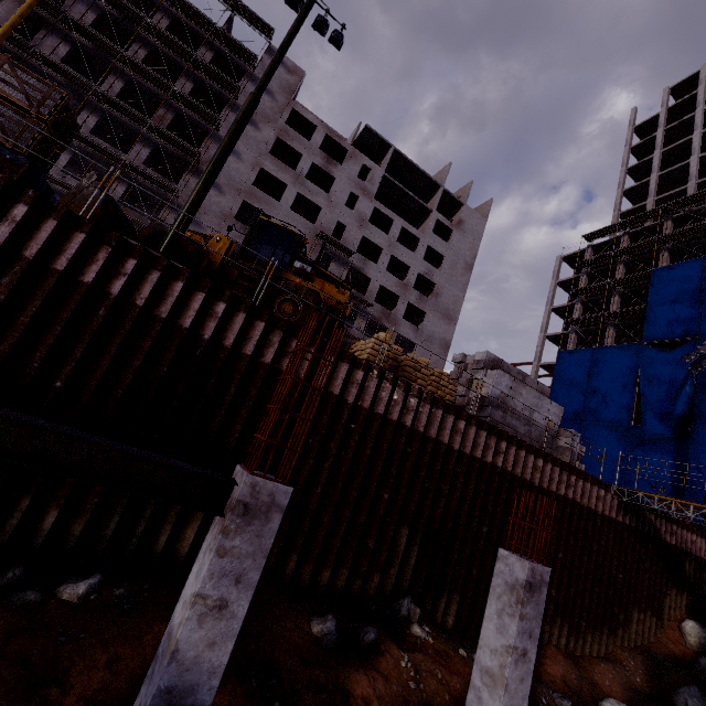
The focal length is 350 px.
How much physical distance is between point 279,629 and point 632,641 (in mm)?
16052

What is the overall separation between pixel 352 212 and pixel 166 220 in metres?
18.3

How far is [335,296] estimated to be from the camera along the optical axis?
1255cm

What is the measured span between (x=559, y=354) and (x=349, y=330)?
23.7 meters

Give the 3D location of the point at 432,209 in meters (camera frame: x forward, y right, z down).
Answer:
(44.09, 9.99, -17.98)

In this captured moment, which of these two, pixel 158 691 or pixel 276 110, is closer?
pixel 158 691

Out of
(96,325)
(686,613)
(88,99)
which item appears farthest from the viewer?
(88,99)

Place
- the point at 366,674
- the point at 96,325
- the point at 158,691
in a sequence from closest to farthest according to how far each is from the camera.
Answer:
the point at 158,691
the point at 366,674
the point at 96,325

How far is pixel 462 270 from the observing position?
4484 centimetres

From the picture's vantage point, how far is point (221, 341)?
8.34 meters

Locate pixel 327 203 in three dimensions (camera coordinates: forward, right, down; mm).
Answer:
(36938, -2713, -15641)

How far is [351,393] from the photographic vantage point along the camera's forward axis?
31.7 feet

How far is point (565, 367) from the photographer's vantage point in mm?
38031

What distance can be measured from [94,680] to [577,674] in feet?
45.6

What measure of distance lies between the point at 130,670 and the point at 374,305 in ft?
109

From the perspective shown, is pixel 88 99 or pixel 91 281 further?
pixel 88 99

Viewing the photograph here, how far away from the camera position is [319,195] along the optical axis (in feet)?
120

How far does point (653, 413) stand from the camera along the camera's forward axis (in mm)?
29125

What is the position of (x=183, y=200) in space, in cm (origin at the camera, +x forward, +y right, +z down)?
(3059, -1468, -1324)

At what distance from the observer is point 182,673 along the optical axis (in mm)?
3547

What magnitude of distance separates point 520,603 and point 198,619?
4949 millimetres

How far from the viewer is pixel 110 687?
4.71 meters

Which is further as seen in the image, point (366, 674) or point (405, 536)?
point (405, 536)
